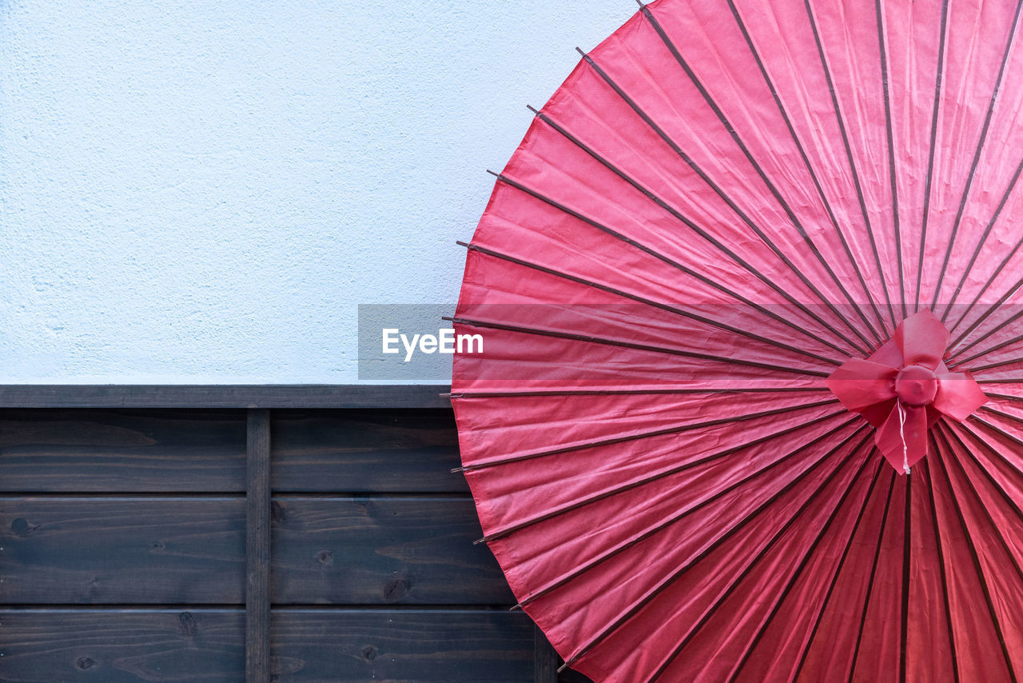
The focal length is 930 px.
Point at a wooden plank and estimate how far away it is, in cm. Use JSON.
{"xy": [383, 552], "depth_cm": 121.1}
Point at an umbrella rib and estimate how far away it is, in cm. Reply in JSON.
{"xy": [629, 346], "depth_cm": 99.7}
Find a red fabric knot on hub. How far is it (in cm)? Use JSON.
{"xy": [906, 389], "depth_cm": 83.8}
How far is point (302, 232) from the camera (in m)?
1.23
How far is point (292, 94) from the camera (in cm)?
122.6
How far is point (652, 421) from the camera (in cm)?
98.6
